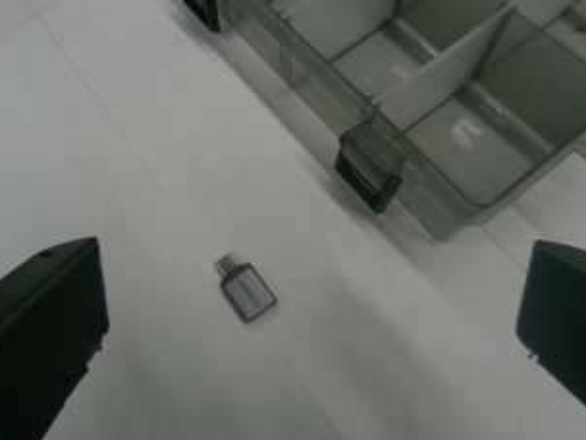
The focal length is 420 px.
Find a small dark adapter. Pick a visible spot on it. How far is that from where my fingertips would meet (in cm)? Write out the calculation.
Where the fingertips would meet: at (304, 255), depth ≈ 11.2 cm
Small dark adapter: at (249, 296), depth ≈ 15.7 cm
Ahead = object depth - fingertip depth = 15.7 - 11.2 = 4.5 cm
Right of the fingertips ≈ -1.7 cm
Down from the fingertips ≈ 1.8 cm
Total distance = √(ahead² + right² + down²) = √(4.5² + (-1.7)² + 1.8²) = 5.1 cm
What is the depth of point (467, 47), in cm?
14.6
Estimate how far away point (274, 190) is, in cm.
17.8
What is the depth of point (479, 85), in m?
0.180
